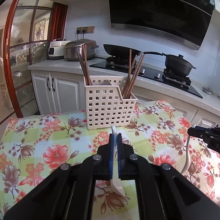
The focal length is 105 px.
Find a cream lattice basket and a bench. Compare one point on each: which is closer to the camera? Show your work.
Cream lattice basket: at (109, 108), depth ≈ 28.7 cm
Bench: at (31, 135), depth ≈ 24.5 cm
Depths: 24.5 < 28.7
Closer to the camera: bench
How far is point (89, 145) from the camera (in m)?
0.266
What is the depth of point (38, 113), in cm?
119.7
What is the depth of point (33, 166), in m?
0.172
